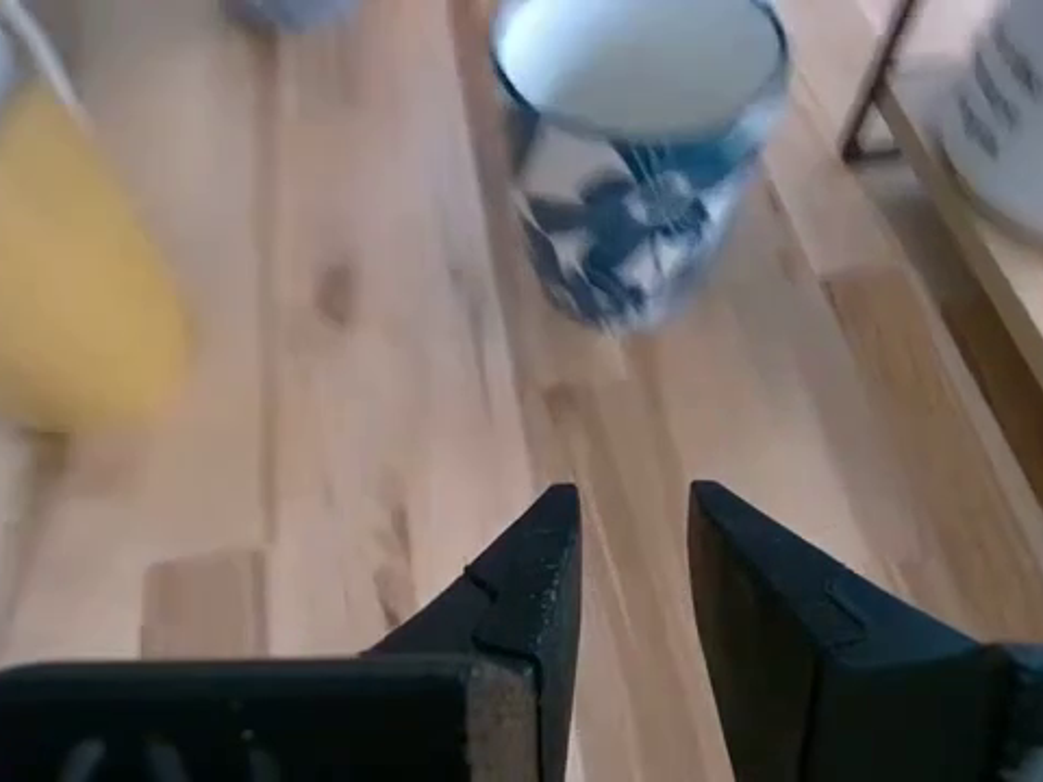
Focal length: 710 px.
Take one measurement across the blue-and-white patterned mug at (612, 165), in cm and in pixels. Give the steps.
True span ≈ 7.0 cm
Edge pixels: (513, 165), (750, 165)
Span in pixels = 750 - 513 = 237 px
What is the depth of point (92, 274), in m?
0.210
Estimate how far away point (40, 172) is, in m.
0.182
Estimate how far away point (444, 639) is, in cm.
6.0
